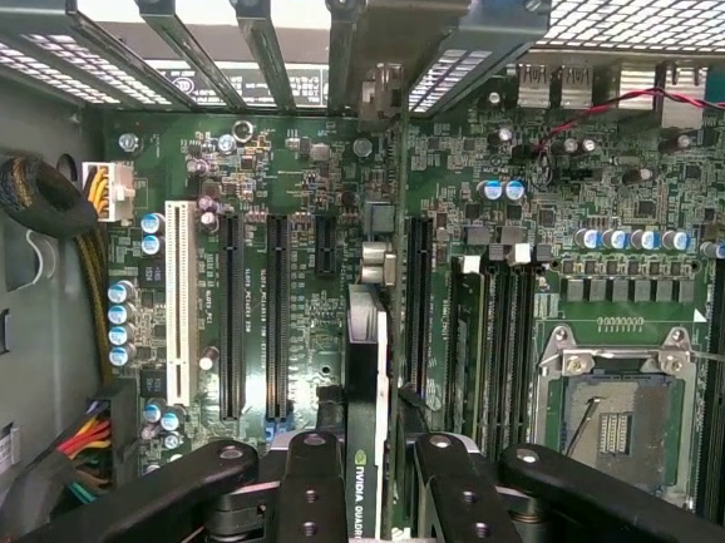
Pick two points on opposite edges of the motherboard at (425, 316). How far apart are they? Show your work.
Actual size ≈ 27.2 cm
Edges: (111, 324), (715, 309)
Size in the image = √((715 - 111)² + (324 - 309)²) = 604 px
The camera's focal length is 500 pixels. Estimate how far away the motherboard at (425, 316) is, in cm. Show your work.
Distance from the camera = focal length × actual size / size in the image = 500 × 27.2 / 604 = 22.5 cm
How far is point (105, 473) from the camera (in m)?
0.197
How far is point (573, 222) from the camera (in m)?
0.221
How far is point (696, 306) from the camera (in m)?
0.226
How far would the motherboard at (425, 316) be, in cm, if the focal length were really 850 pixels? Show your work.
Distance from the camera = focal length × actual size / size in the image = 850 × 27.2 / 604 = 38.3 cm
